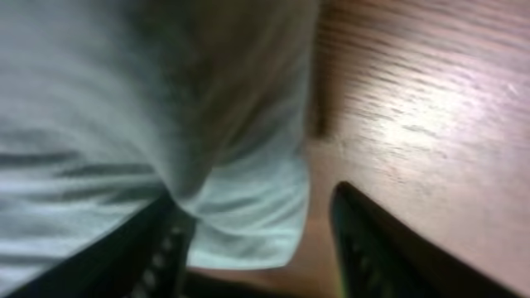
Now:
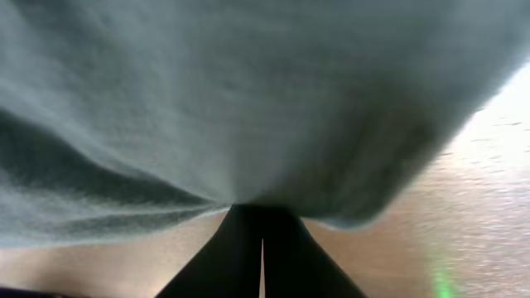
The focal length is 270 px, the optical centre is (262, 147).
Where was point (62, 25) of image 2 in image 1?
out of view
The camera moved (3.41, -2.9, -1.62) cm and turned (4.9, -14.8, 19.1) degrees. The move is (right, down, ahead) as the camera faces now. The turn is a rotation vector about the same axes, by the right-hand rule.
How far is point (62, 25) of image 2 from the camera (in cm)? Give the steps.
In image 1: out of view, so can't triangulate
Estimated depth ≈ 7.1 cm
